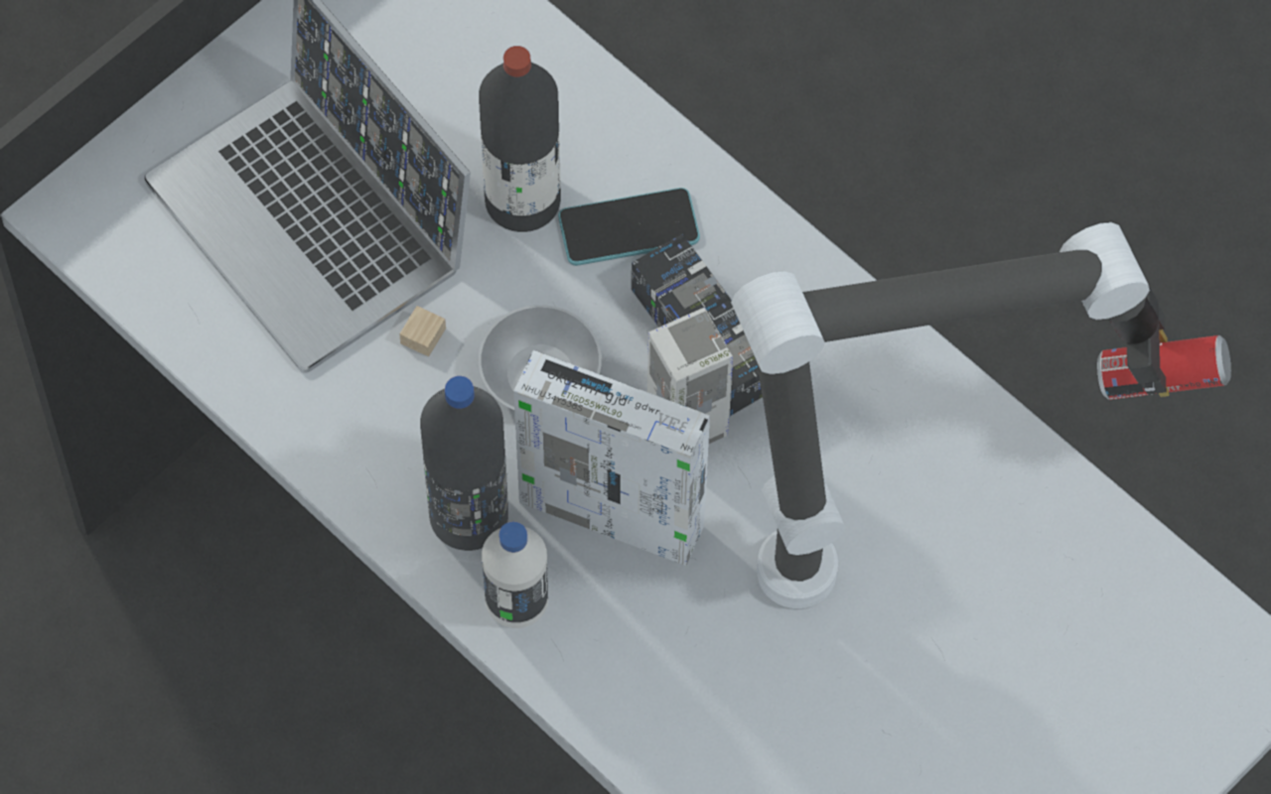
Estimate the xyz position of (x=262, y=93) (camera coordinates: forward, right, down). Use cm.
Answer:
(449.6, -43.5, -35.4)

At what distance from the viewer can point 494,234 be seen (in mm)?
4415

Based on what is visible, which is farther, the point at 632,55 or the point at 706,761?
the point at 632,55

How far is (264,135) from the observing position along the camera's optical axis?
14.624 ft

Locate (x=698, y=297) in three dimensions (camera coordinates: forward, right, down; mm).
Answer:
(4305, 70, -111)

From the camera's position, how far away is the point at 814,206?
17.850 ft

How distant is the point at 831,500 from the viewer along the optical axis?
4.064m

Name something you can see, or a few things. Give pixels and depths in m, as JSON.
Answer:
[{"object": "bottle", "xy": [520, 143], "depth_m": 4.235}, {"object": "phone", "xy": [627, 225], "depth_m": 4.412}]

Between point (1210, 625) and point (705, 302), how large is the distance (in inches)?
26.04

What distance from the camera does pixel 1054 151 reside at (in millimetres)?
5483

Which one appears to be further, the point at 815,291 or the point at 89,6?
the point at 89,6

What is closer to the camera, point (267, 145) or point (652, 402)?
point (652, 402)

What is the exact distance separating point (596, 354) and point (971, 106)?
4.487 ft

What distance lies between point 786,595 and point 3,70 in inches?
72.99

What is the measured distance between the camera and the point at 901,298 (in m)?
3.711

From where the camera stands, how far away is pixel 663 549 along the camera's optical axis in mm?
4216

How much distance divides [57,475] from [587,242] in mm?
1154

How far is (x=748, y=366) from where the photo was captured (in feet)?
13.998
